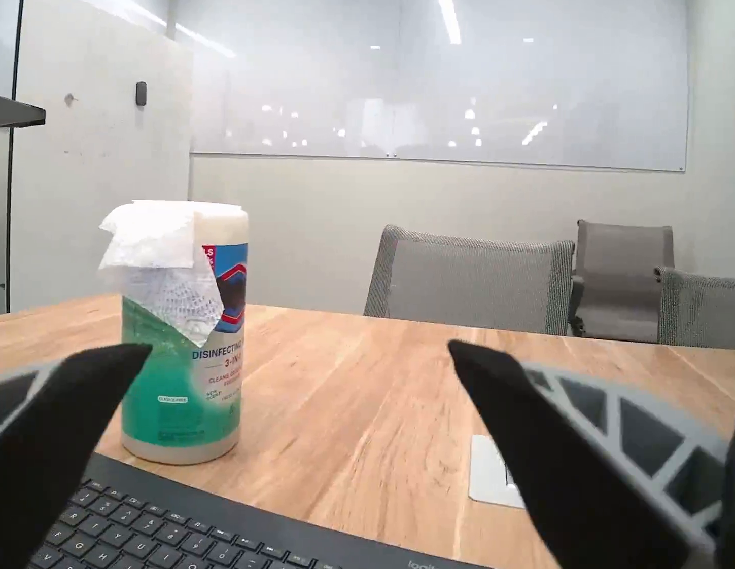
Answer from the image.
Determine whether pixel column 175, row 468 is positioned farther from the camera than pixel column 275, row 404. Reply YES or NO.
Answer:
NO.
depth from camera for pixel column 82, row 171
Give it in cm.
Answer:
202.0 cm.
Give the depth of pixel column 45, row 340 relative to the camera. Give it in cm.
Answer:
65.6 cm.
